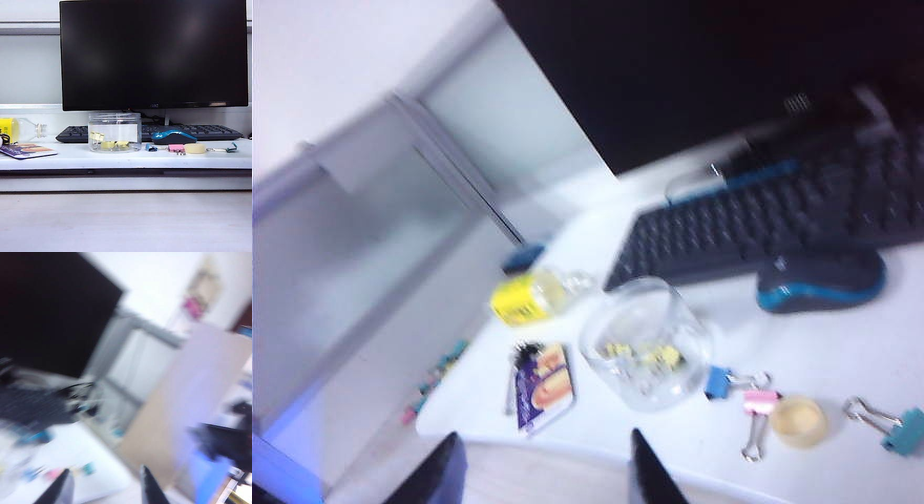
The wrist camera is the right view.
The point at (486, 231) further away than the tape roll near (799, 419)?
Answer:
yes
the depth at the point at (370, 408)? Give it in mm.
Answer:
Around 840mm.
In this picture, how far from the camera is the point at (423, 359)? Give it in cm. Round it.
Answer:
It's roughly 92cm from the lens.
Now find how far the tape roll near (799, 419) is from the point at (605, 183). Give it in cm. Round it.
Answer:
I get 58cm.
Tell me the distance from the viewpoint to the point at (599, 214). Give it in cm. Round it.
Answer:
That's 86cm.
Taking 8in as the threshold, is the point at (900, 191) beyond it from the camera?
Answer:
yes
